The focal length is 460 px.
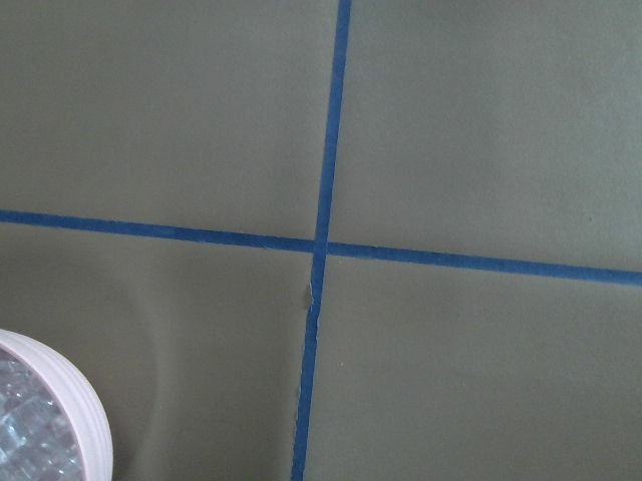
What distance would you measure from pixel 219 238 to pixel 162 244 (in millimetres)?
46

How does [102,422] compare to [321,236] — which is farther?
[321,236]

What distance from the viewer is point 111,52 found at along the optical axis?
377 mm

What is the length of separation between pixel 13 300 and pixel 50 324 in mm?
37

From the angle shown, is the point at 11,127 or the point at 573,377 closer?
the point at 573,377

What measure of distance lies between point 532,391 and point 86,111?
0.410 metres

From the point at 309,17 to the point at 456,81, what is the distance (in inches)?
5.02

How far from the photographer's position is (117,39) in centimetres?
37.7

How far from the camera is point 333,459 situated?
35.0 centimetres

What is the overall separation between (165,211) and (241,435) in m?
0.183

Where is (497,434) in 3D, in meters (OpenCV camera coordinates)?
(0.130, 0.146, 0.345)

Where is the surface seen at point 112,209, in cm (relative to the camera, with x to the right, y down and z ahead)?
(-16.7, -2.3, 36.9)

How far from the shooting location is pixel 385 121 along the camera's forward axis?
0.362 meters

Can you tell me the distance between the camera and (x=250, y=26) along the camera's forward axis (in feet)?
1.221

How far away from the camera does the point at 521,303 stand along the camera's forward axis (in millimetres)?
350

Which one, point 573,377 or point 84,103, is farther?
point 84,103

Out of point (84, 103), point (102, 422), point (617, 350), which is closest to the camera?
point (102, 422)

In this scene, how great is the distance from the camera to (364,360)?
1.158 ft

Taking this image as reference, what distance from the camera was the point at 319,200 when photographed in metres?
0.362

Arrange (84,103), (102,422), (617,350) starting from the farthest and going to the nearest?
(84,103), (617,350), (102,422)

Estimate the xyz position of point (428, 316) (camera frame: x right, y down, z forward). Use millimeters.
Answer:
(81, 59, 352)

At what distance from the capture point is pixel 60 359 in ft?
0.997

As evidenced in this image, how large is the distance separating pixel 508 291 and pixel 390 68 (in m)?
0.194
